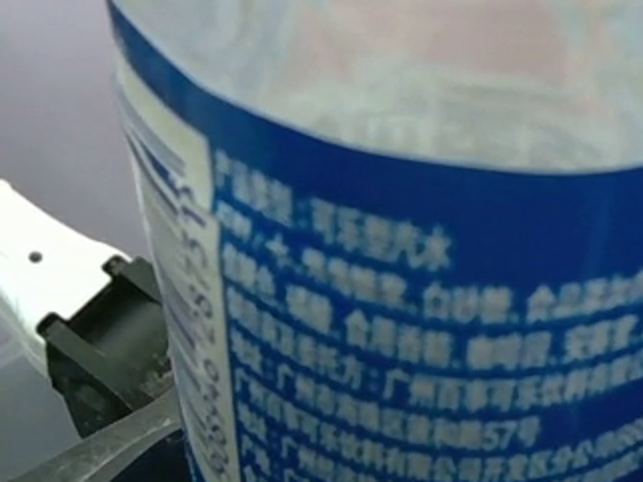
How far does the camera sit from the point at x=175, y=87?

2.3 inches

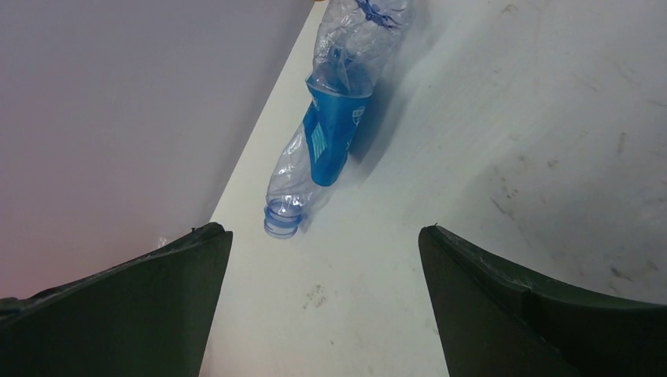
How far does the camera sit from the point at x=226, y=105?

14.3 inches

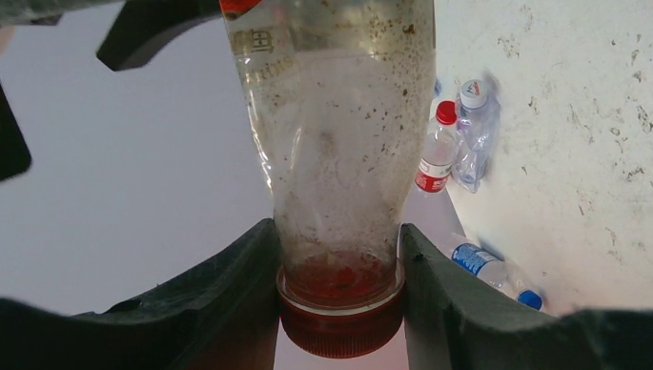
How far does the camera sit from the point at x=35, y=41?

29.6 inches

